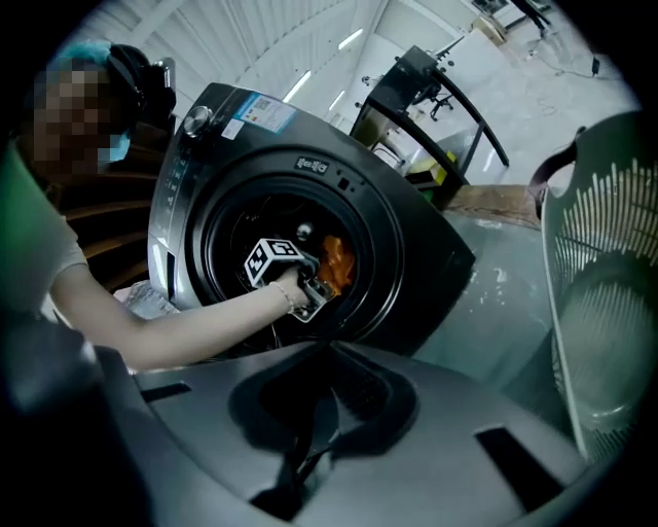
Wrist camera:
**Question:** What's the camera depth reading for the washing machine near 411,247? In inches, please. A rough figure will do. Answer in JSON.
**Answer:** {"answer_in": 12}

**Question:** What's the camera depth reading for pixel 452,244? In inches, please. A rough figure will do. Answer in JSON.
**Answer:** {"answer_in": 13}

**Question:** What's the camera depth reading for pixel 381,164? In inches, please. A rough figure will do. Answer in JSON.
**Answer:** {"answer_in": 10}

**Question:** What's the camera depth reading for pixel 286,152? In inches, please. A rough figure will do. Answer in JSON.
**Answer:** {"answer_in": 9}

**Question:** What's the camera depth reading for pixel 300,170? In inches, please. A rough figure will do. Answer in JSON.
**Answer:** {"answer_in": 10}

